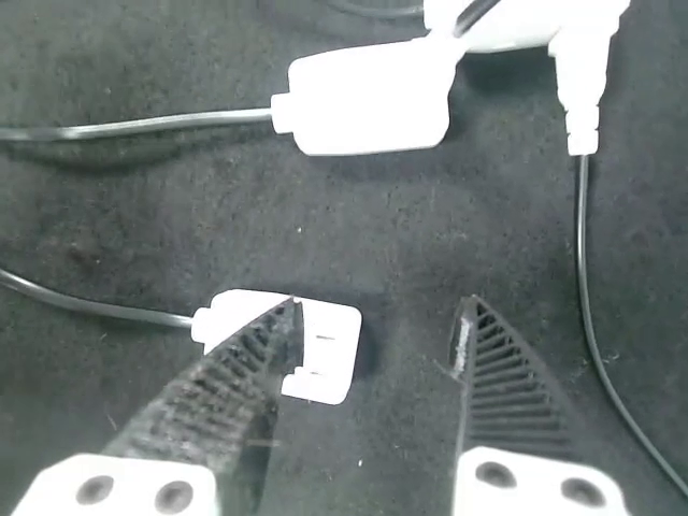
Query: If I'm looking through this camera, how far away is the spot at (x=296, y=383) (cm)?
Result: 14.9 cm
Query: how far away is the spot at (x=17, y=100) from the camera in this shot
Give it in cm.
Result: 18.1 cm
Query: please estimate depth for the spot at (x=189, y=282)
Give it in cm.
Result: 17.5 cm
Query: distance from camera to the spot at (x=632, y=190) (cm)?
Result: 16.0 cm
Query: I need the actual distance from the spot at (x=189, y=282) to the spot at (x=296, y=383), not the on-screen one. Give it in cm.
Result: 5.6 cm
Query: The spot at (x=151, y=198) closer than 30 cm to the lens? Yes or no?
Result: yes
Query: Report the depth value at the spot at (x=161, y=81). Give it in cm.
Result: 17.5 cm
